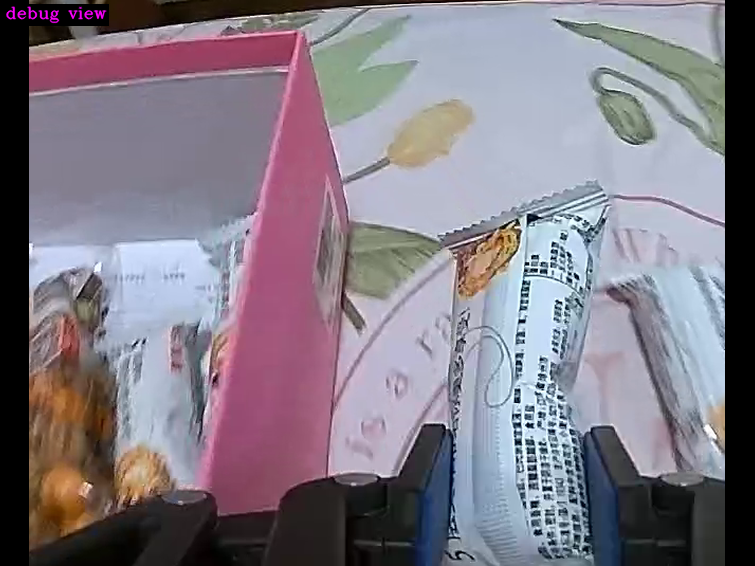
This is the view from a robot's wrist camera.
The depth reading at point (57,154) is 31.7 cm.
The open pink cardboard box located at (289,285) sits 23.3 cm from the camera.
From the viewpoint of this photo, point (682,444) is 25.3 cm away.
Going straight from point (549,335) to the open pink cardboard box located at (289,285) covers 10.2 cm.
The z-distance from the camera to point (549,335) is 15.1 cm.
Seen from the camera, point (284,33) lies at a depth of 26.7 cm.
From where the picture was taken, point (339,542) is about 8.9 cm away.
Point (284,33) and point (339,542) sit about 21.4 cm from each other.
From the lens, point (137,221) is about 34.6 cm away.
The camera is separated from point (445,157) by 36.8 cm.
